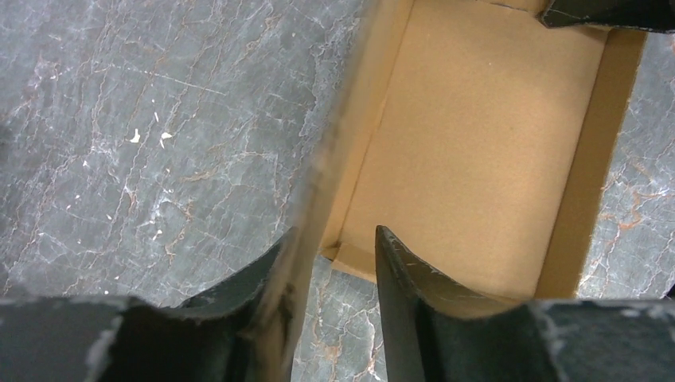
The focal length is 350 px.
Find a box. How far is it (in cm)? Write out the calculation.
Pixel: (484, 103)
Edges: (340, 108), (603, 180)
Span in the image = √((603 - 340)² + (180 - 108)²) = 273 px
Actual span ≈ 17.2 cm
Depth = focal length · actual span / span in the image = 350 · 17.2 / 273 = 22.1 cm
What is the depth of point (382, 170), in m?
0.235
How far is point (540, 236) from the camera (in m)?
0.219
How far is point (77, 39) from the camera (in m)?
0.276
